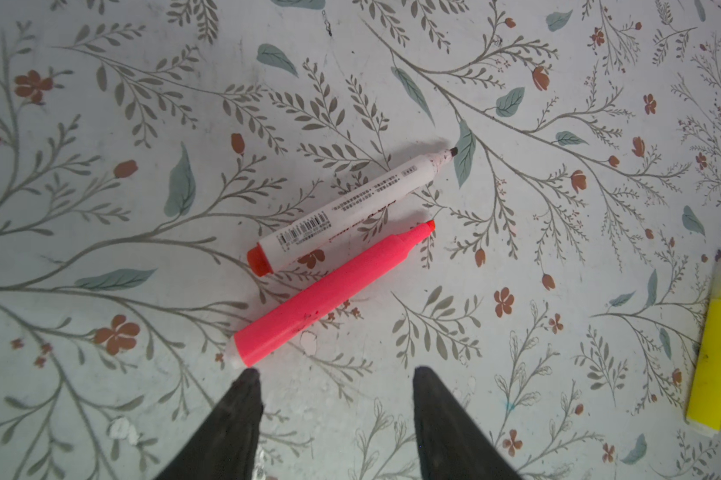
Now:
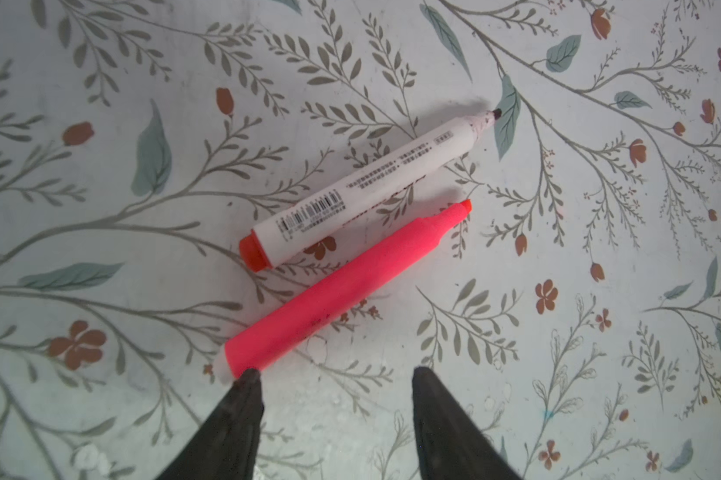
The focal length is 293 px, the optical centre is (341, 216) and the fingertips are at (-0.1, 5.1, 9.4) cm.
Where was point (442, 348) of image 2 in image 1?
[414, 345]
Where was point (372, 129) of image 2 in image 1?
[353, 164]
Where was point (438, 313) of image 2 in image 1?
[410, 314]
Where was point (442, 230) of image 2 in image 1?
[411, 245]
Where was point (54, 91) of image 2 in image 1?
[109, 138]
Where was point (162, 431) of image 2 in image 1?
[181, 409]
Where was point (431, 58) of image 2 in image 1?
[400, 108]
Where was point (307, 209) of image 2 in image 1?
[300, 227]
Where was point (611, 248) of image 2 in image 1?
[559, 262]
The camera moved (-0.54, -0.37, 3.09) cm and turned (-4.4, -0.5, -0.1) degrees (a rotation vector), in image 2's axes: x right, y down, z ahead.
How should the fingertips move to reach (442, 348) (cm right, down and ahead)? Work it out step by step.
Same point in image 1: (414, 345)
Lens distortion: small
Without the rotation = (414, 345) rotated by (4.4, 0.5, 0.1) degrees = (414, 319)
Shift in y = 319 − 348 = -29 px
Pixels from centre = 319 − 216 = 103 px
Depth = (focal length × move down − pixels from centre × move ahead) / shift = (293 × (-0.37) − 103 × 3.09) / (-29) = (-108.41 − 318.27) / (-29) = -426.68 / (-29) = 14.7 cm
Right of the camera ≈ 5.1 cm
Down from the camera ≈ 6.2 cm
From the fingertips = (right, down, depth) − fingertips = (5.1, 6.2, 14.7) − (-0.1, 5.1, 9.4) = (5.2, 1.1, 5.3) cm
If I closed now, would that point be between the fingertips? no
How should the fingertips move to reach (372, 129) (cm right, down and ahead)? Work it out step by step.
Same point in image 1: (353, 164)
Lens distortion: small
Without the rotation = (353, 164) rotated by (4.4, 0.5, 0.1) degrees = (356, 140)
Shift in x = 356 − 372 = -16 px
Pixels from centre = 356 − 341 = 15 px
Depth = (focal length × move right − pixels from centre × move ahead) / shift = (293 × (-0.54) − 15 × 3.09) / (-16) = (-158.22 − 46.35) / (-16) = -204.57 / (-16) = 12.8 cm
Right of the camera ≈ 1.4 cm
Down from the camera ≈ -3.6 cm
From the fingertips = (right, down, depth) − fingertips = (1.4, -3.6, 12.8) − (-0.1, 5.1, 9.4) = (1.5, -8.7, 3.4) cm
If I closed now, would that point be between the fingertips? no
